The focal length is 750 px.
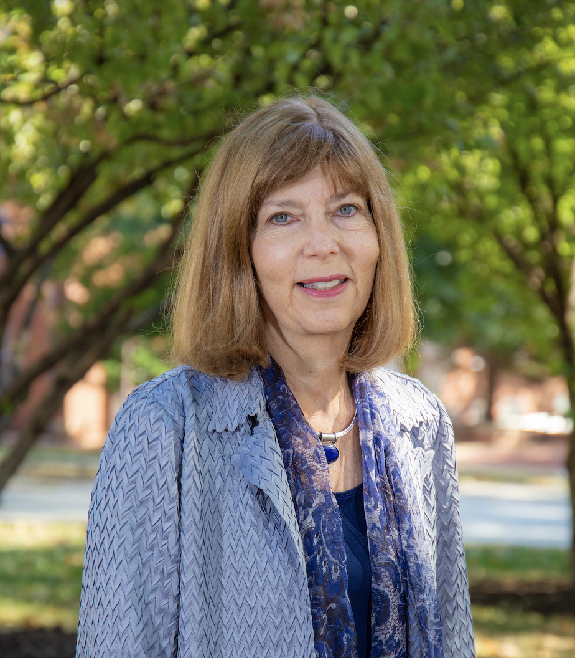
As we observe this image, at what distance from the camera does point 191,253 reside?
197 centimetres

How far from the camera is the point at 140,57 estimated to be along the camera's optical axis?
12.9 feet

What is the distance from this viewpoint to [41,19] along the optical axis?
13.9 feet

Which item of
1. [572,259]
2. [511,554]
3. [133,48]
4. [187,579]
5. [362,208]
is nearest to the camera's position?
[187,579]

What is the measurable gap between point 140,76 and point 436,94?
1.57 metres

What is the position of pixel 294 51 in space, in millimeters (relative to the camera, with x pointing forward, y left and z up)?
(3531, -34, 1303)

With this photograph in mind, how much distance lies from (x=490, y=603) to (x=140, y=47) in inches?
232

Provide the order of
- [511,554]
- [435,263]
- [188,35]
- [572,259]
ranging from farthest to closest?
[435,263], [511,554], [572,259], [188,35]

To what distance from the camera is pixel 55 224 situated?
4461 mm

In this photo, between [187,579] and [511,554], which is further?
[511,554]

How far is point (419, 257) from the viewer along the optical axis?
1187 cm

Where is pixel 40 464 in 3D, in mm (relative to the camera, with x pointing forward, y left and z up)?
(18469, 6079, -3326)

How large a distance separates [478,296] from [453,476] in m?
6.35

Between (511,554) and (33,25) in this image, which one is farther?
(511,554)

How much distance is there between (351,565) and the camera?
1797mm

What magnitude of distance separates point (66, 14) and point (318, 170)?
2908 millimetres

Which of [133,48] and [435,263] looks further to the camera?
[435,263]

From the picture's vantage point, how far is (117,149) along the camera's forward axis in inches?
168

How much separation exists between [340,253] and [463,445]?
994 inches

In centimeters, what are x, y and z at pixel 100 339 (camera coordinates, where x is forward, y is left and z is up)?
(512, 127, -7)

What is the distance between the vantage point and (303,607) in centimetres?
163

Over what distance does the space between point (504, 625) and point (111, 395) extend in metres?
19.0

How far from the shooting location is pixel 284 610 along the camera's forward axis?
1629mm
